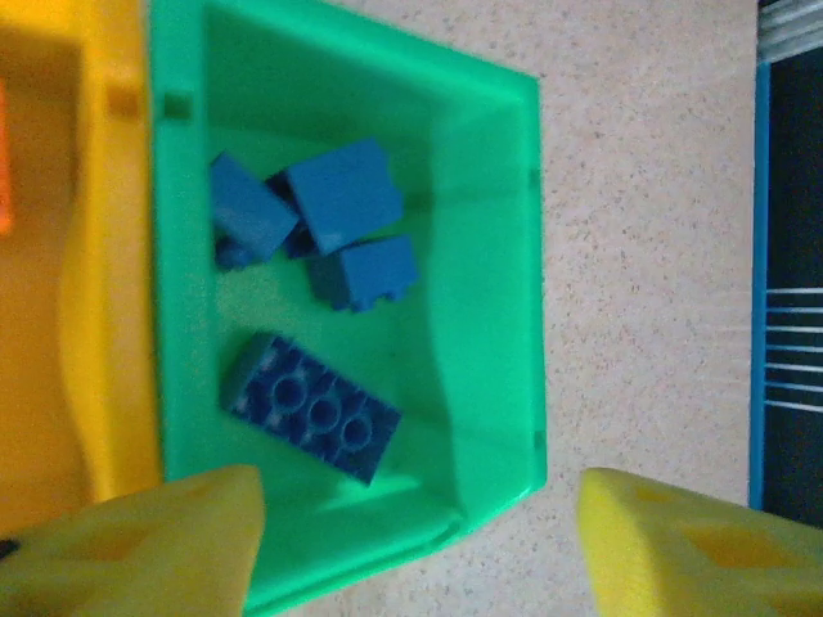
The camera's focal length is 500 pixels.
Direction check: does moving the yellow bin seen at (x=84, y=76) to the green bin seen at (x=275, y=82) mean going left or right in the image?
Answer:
Right
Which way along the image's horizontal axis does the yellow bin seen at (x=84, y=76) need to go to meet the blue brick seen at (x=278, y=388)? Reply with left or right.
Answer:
Right
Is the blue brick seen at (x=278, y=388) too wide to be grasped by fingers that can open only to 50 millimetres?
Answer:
No
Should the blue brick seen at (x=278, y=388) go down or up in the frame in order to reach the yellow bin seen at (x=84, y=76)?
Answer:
Up
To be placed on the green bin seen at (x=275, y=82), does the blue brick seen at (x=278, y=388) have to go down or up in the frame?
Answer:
Up
